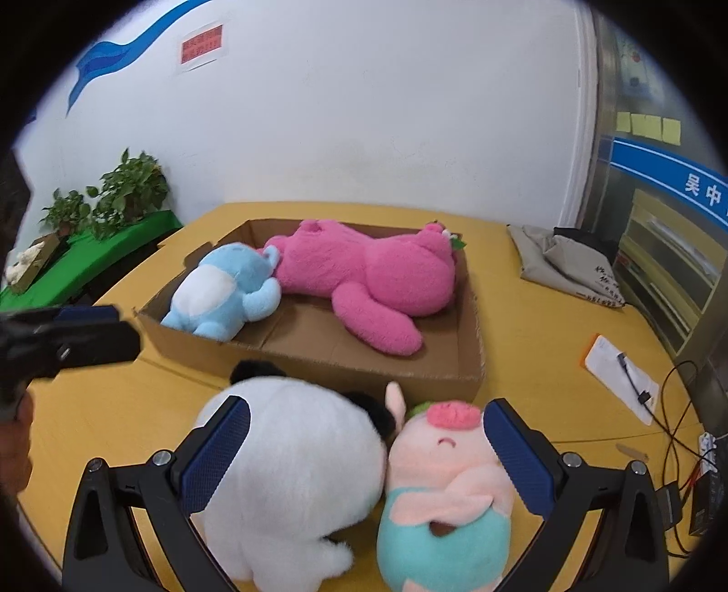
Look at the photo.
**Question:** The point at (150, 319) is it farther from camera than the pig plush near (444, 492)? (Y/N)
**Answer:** Y

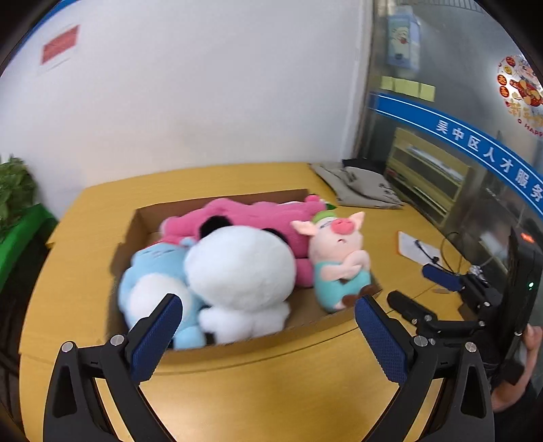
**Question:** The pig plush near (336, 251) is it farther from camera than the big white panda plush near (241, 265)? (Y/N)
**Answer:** Y

